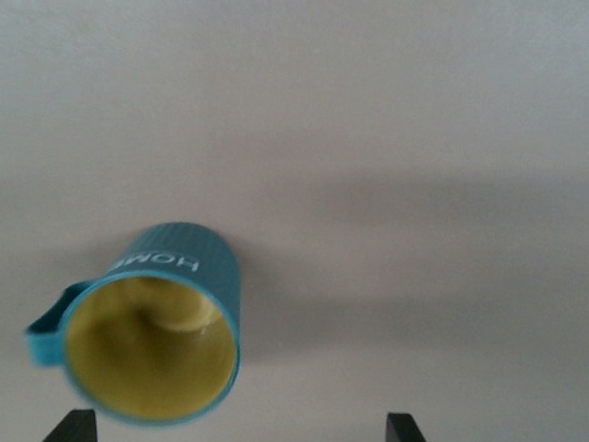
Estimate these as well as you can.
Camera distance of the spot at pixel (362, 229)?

31.0 centimetres

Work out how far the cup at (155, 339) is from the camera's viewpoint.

29.8 centimetres

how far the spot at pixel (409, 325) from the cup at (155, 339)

16.6 centimetres

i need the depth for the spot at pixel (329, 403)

34.2 centimetres

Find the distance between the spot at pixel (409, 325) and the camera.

33.0 centimetres

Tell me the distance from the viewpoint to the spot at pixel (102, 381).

23.7 centimetres

